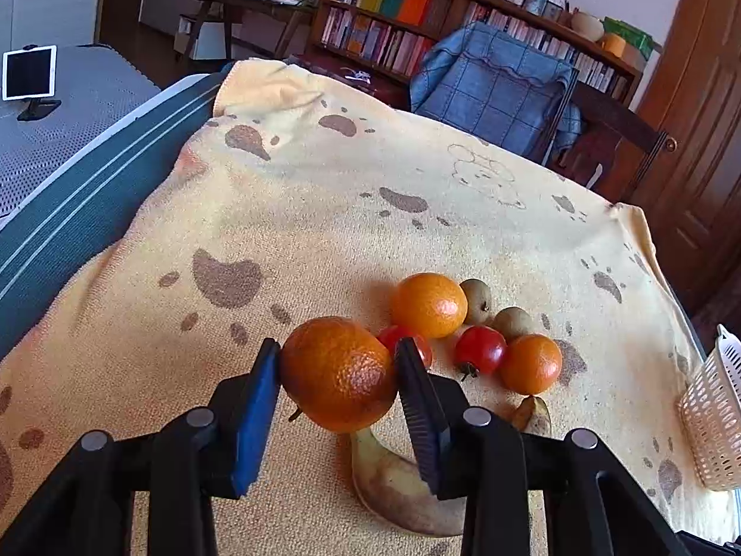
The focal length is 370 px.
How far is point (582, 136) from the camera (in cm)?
101.7
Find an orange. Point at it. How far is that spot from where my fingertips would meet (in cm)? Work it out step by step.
Where the fingertips would meet: pixel (337, 348), depth ≈ 13.1 cm
Orange: pixel (336, 370), depth ≈ 10.2 cm
Forward = object depth − fingertip depth = 10.2 − 13.1 = -2.9 cm
Right of the fingertips ≈ 0.0 cm
Down from the fingertips ≈ -0.1 cm
Distance = √(forward² + right² + down²) = √((-2.9)² + 0.0² + (-0.1)²) = 2.9 cm
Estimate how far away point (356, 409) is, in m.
0.101
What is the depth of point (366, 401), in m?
0.102
